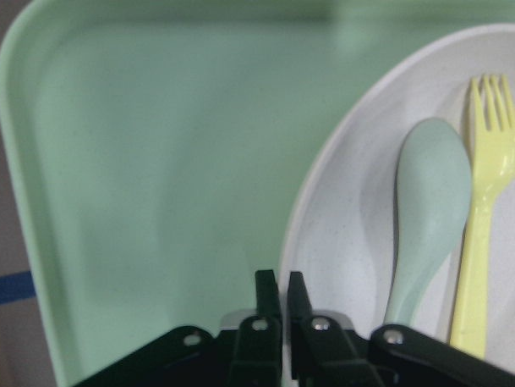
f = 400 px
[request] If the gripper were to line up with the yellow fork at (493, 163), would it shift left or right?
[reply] right
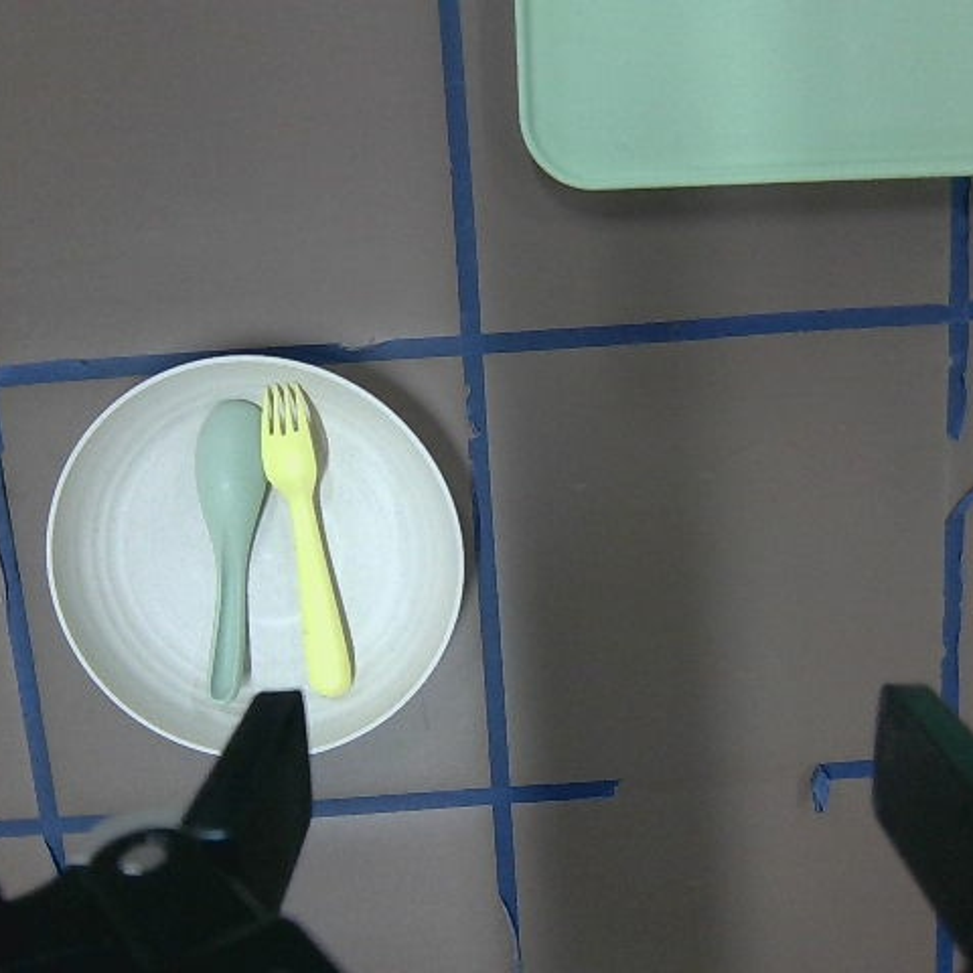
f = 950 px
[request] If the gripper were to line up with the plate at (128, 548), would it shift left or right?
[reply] left
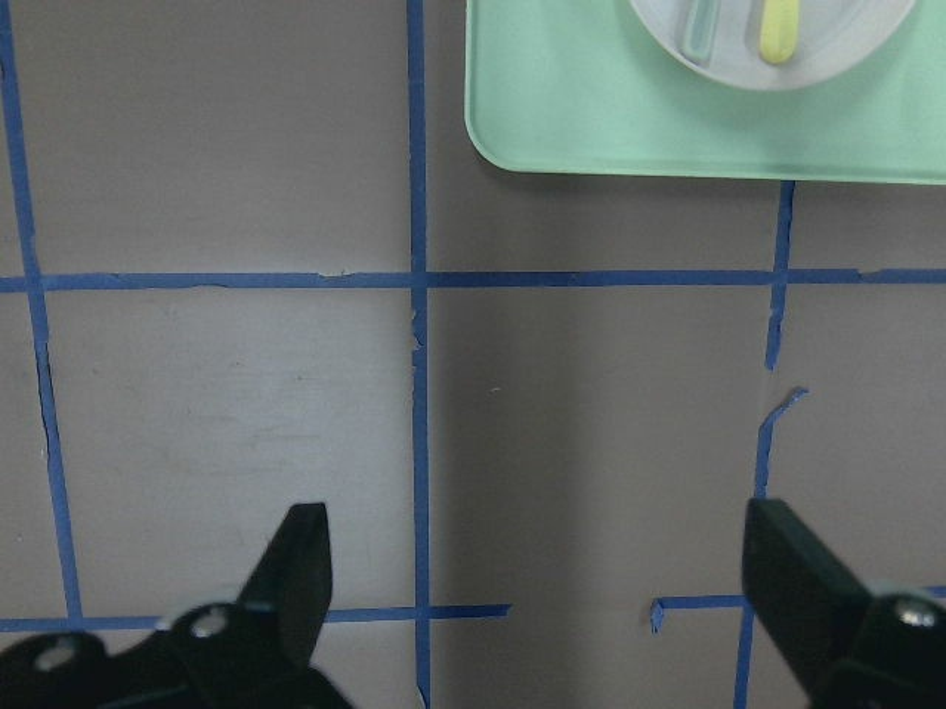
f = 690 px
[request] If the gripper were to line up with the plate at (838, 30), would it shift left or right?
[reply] right
